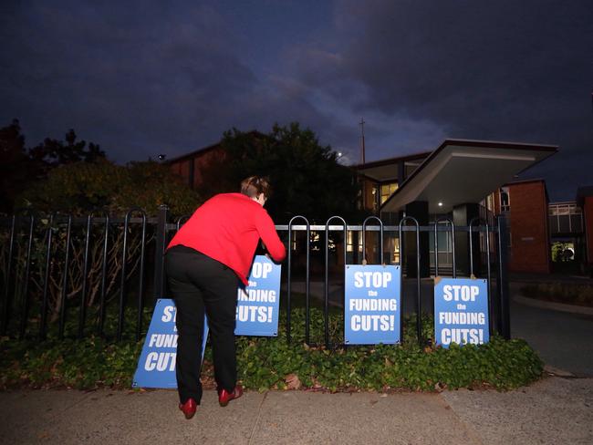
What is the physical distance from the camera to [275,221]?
15523 mm

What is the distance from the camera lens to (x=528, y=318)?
6.95 meters

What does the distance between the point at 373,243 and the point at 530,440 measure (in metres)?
22.6

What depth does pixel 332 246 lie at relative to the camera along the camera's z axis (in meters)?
22.4

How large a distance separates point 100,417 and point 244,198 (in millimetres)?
2024

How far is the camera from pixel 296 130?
1556 cm

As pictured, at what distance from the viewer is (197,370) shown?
2592 mm

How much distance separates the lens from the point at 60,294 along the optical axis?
5148mm

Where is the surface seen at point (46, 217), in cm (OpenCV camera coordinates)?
(-306, -6, 411)

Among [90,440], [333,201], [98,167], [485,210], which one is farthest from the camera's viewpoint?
[485,210]

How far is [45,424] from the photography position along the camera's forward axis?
247 cm

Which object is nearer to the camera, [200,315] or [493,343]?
[200,315]

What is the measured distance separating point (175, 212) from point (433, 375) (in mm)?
4378

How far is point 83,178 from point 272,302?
12.9ft

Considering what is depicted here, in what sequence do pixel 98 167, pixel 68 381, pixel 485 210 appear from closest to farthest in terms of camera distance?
pixel 68 381
pixel 98 167
pixel 485 210

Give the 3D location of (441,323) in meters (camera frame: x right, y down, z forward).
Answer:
(1.56, 1.09, 3.60)

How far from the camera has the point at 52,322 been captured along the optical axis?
4938mm

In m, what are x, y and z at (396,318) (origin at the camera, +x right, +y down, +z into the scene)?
(1.07, 1.03, 3.59)

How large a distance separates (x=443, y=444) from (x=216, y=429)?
1552mm

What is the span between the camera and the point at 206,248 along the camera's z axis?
251 centimetres

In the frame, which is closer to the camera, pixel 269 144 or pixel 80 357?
pixel 80 357

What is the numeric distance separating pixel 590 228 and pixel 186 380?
32.0 meters

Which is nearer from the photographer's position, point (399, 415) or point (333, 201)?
point (399, 415)
